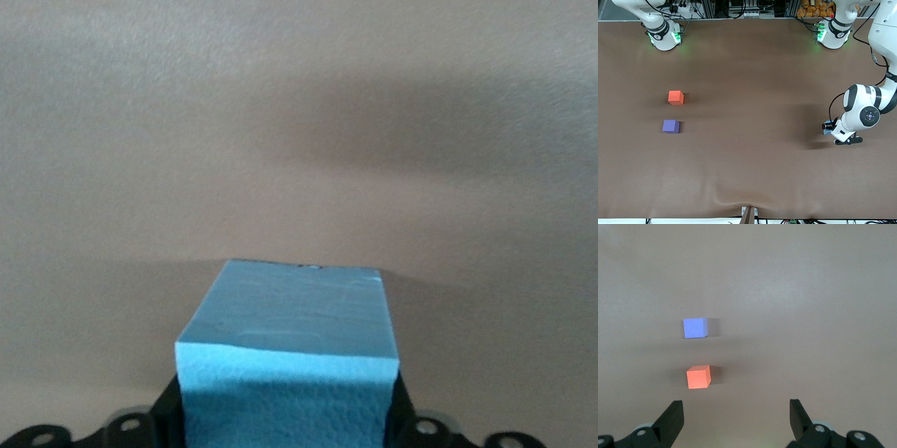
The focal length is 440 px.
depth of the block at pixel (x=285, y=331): 13 cm
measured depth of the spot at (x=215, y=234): 17 cm
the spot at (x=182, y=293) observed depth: 18 cm
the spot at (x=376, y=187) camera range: 16 cm
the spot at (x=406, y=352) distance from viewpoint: 18 cm
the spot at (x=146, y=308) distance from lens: 18 cm
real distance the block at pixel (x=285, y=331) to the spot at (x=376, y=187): 6 cm
